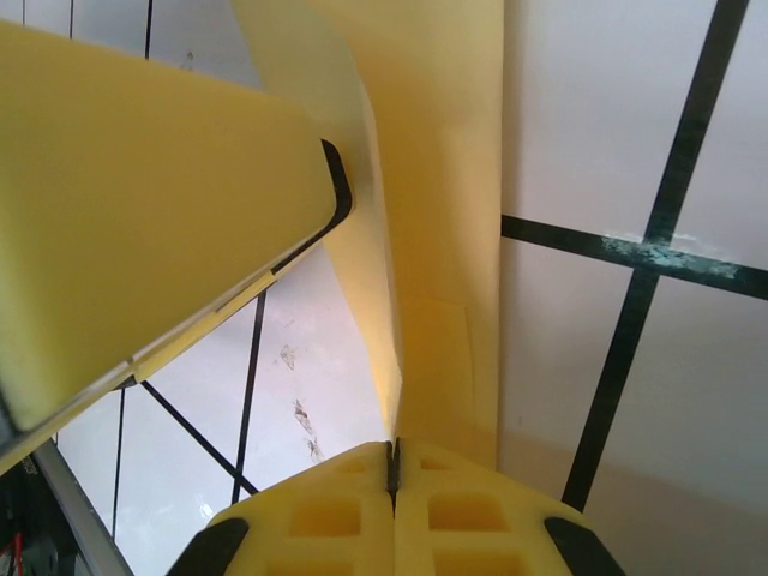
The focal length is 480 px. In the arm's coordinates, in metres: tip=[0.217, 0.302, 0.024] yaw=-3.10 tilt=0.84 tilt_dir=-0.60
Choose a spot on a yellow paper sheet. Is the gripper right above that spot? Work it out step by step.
Yellow paper sheet: at (432, 179)
Spot straight below the gripper: (437, 449)
Offset right in the image ~ 0.004 m
Offset up in the image ~ 0.058 m
Image right, in the arm's axes = (cos(yaw), sin(yaw)) = (cos(-3.10), sin(-3.10)) = (-0.999, -0.042)
Image up, in the arm's axes = (-sin(yaw), cos(yaw)) = (0.042, -0.999)
Move = offset right * image right + offset up * image up = 0.004 * (-0.999, -0.042) + 0.058 * (0.042, -0.999) = (-0.002, -0.058) m
Goal = tip + move = (0.217, 0.302) + (-0.002, -0.058) = (0.215, 0.244) m
Length of the move = sqrt((-0.002)**2 + (-0.058)**2) = 0.058 m
Lined up (within 0.02 m)? 0.058 >= 0.02, so no
